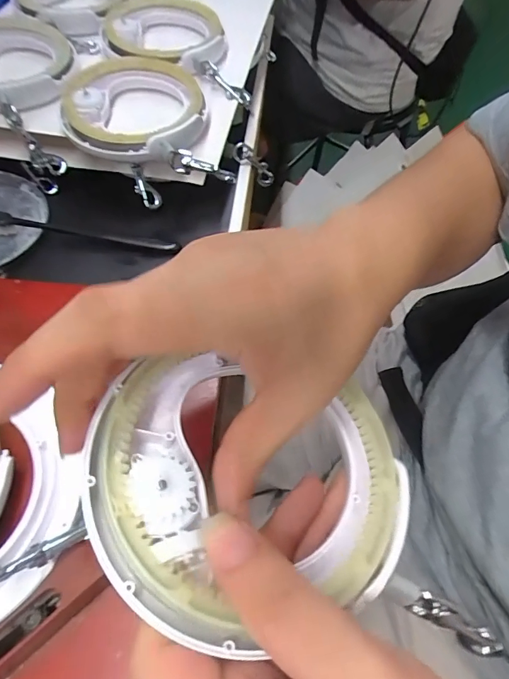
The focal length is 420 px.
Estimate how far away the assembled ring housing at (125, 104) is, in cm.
38.8
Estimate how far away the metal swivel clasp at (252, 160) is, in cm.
46.4
